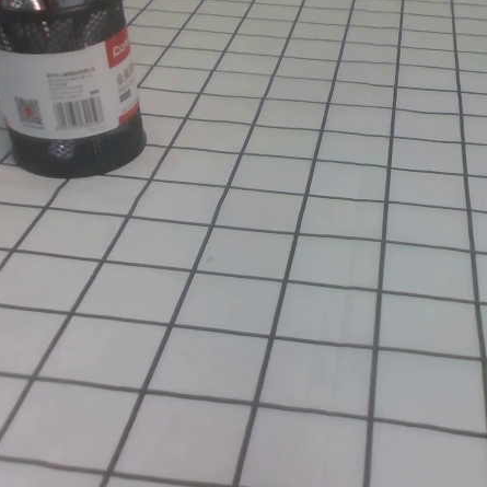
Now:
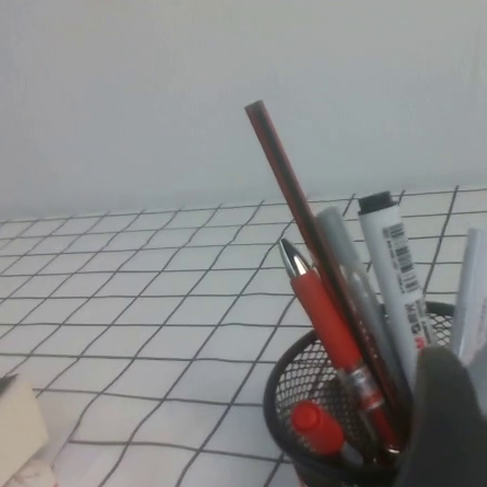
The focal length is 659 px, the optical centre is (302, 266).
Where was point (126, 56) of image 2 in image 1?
out of view
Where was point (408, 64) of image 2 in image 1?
out of view
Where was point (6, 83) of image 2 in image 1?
out of view
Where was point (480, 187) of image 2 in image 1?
out of view
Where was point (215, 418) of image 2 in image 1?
out of view
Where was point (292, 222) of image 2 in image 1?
out of view
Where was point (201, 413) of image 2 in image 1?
out of view
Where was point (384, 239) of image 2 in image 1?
out of view
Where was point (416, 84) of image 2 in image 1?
out of view
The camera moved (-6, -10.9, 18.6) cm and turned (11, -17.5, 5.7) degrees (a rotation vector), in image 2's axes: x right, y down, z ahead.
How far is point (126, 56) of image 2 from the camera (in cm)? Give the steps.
In image 1: out of view, so can't triangulate
Depth by eye ~ 65.3 cm
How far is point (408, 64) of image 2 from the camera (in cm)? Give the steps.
In image 1: out of view, so can't triangulate
Depth by eye ~ 56.1 cm
